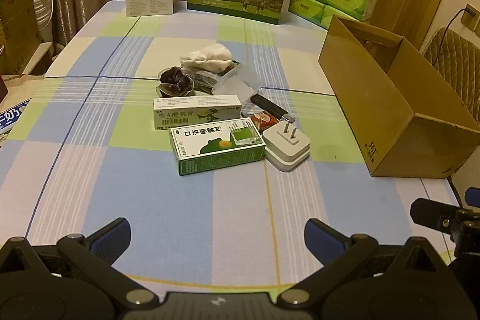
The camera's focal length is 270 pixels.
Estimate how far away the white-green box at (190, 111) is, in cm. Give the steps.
Real size ≈ 13.0 cm
Opposite edges: (153, 114), (241, 109)
Size in the image = √((241 − 153)² + (114 − 109)²) = 88 px
Depth = focal length × real size ÷ size in the image = 270 × 13.0 ÷ 88 = 39.9 cm
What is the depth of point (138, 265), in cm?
25.9
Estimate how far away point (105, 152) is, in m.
0.352
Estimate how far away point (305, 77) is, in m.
0.532
